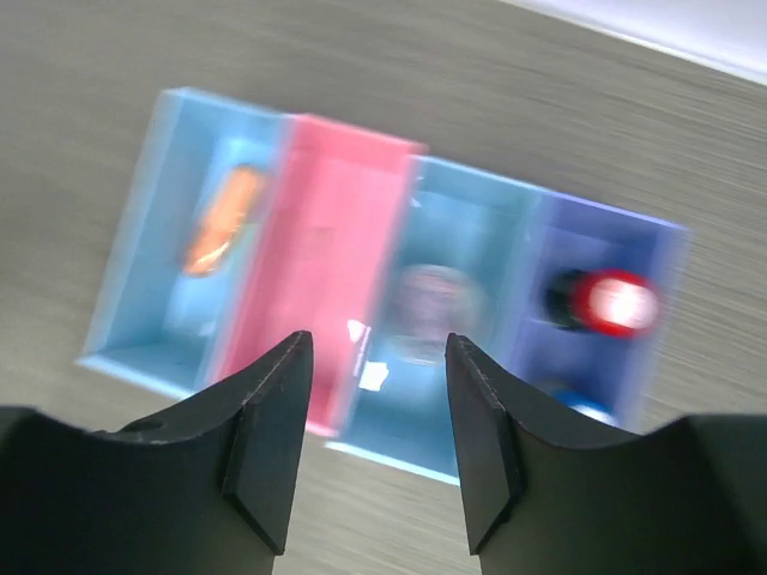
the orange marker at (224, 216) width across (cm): 2.6
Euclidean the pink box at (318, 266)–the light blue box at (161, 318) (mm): 116
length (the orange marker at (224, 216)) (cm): 8.3
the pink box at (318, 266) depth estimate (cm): 32.9
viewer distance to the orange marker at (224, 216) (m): 0.321
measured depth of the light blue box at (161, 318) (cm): 32.7
